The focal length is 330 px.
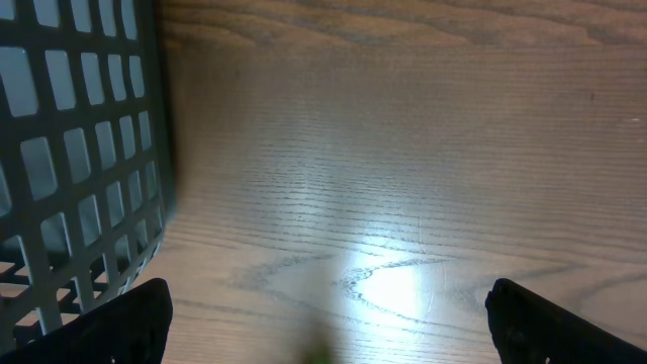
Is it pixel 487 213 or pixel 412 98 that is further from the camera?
pixel 487 213

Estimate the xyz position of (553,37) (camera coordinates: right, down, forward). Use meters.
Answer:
(0.162, -0.104, 0.232)

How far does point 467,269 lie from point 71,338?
29.7 cm

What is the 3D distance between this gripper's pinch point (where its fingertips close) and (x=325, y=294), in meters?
0.236

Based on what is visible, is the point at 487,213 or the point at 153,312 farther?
the point at 487,213

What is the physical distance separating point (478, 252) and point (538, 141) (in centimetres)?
10.5

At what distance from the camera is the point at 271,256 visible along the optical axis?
12.22 inches

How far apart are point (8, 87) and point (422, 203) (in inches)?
10.31

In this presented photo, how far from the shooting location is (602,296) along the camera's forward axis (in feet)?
0.960

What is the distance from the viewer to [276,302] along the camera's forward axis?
327mm

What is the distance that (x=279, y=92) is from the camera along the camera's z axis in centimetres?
26.2

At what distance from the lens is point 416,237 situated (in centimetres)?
29.1

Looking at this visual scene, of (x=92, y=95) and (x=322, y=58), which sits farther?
(x=322, y=58)

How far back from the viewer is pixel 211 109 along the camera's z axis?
27.1cm

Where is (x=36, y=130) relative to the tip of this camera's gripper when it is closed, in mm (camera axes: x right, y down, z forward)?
(-121, -56, 41)

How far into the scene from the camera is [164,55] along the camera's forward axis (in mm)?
261

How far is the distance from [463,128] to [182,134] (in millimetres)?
232

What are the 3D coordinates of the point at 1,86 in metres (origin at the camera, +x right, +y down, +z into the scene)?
(-0.122, -0.036, 0.122)

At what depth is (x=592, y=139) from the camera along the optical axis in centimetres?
25.1

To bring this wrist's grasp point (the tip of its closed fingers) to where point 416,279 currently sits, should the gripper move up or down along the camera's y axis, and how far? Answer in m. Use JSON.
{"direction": "down", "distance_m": 0.056}

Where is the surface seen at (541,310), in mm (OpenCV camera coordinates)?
(48, 29, 73)

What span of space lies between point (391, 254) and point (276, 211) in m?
0.111

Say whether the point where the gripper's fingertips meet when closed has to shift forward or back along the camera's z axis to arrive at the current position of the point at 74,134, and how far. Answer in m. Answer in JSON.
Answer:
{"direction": "forward", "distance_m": 0.064}

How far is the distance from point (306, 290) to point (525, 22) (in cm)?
28.5

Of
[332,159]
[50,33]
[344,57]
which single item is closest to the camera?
[50,33]

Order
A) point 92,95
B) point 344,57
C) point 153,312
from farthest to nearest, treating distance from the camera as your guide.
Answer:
point 344,57
point 92,95
point 153,312

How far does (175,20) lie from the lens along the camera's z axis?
252 mm
